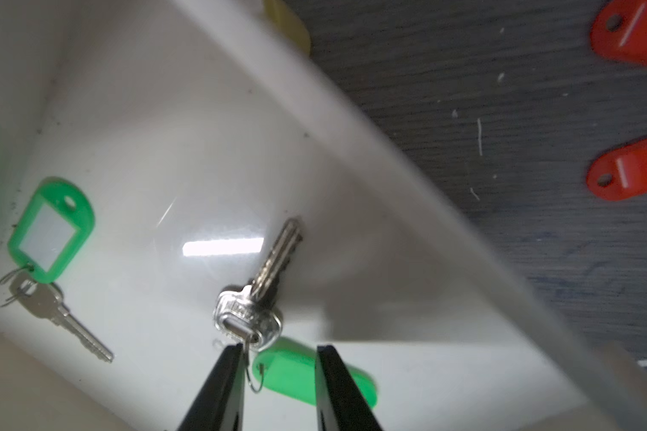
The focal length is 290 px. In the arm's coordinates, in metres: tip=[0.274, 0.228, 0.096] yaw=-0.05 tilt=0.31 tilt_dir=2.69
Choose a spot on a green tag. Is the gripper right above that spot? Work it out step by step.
Green tag: pixel (56, 223)
Spot straight below the gripper: (298, 329)
Error right in the image ≈ -0.090 m
Error up in the image ≈ 0.034 m
Image right, in the arm's axes = (cos(yaw), sin(yaw)) = (cos(-0.05), sin(-0.05)) = (0.999, -0.050)
Image up, in the arm's axes = (-sin(yaw), cos(yaw)) = (0.050, 0.999)
Move = error right · image right + error up · image up = -0.090 · (0.999, -0.050) + 0.034 · (0.050, 0.999) = (-0.088, 0.038) m
Target = tip + move = (0.274, 0.228) + (-0.088, 0.038) = (0.186, 0.266) m
Distance to move = √((-0.088)² + 0.038²) = 0.096 m
Lined up (within 0.02 m)? 0.096 ≥ 0.02, so no
